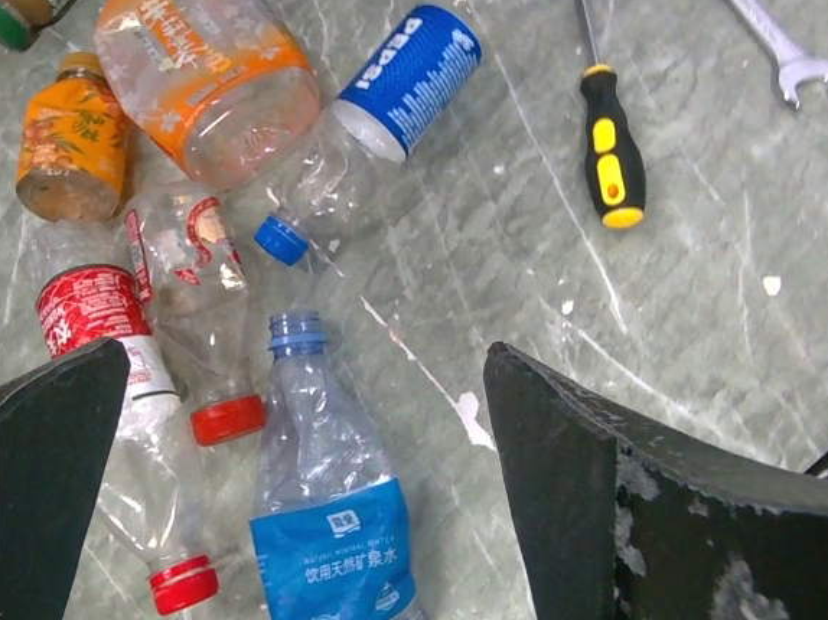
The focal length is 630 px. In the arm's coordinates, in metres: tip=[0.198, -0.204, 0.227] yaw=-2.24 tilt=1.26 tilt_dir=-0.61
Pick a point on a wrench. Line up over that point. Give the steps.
Wrench: at (799, 68)
Spot straight below the gripper: (376, 438)
Offset right in the picture ≈ 0.252 m
Offset up in the picture ≈ 0.209 m
Picture right, in the arm's axes = (cos(yaw), sin(yaw)) = (cos(-2.24), sin(-2.24)) = (-0.620, -0.784)
Picture up, in the arm's axes = (-sin(yaw), cos(yaw)) = (0.784, -0.620)
Move = offset right × picture right + offset up × picture up = 0.252 × (-0.620, -0.784) + 0.209 × (0.784, -0.620) = (0.008, -0.327) m
Target = tip + move = (0.198, -0.204) + (0.008, -0.327) = (0.206, -0.531) m
Distance to move = √(0.008² + (-0.327)²) = 0.327 m
Lined up before moving (within 0.02 m)? 0.327 ≥ 0.02, so no
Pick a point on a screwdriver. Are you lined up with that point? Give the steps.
Screwdriver: at (612, 159)
Spot straight below the gripper: (376, 438)
Offset right in the picture ≈ 0.134 m
Offset up in the picture ≈ 0.148 m
Picture right, in the arm's axes = (cos(yaw), sin(yaw)) = (cos(-2.24), sin(-2.24)) = (-0.620, -0.784)
Picture up, in the arm's axes = (-sin(yaw), cos(yaw)) = (0.784, -0.620)
Move = offset right × picture right + offset up × picture up = 0.134 × (-0.620, -0.784) + 0.148 × (0.784, -0.620) = (0.033, -0.197) m
Target = tip + move = (0.198, -0.204) + (0.033, -0.197) = (0.231, -0.401) m
Distance to move = √(0.033² + (-0.197)²) = 0.200 m
Lined up (within 0.02 m)? 0.200 ≥ 0.02, so no
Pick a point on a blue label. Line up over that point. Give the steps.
Blue label: at (332, 548)
Spot straight below the gripper: (376, 438)
Offset right in the picture ≈ -0.022 m
Offset up in the picture ≈ -0.052 m
Picture right, in the arm's axes = (cos(yaw), sin(yaw)) = (cos(-2.24), sin(-2.24)) = (-0.620, -0.784)
Picture up, in the arm's axes = (-sin(yaw), cos(yaw)) = (0.784, -0.620)
Move = offset right × picture right + offset up × picture up = -0.022 × (-0.620, -0.784) + (-0.052) × (0.784, -0.620) = (-0.027, 0.049) m
Target = tip + move = (0.198, -0.204) + (-0.027, 0.049) = (0.171, -0.155) m
Distance to move = √((-0.027)² + 0.049²) = 0.056 m
Lined up before moving (within 0.02 m)? 0.056 ≥ 0.02, so no
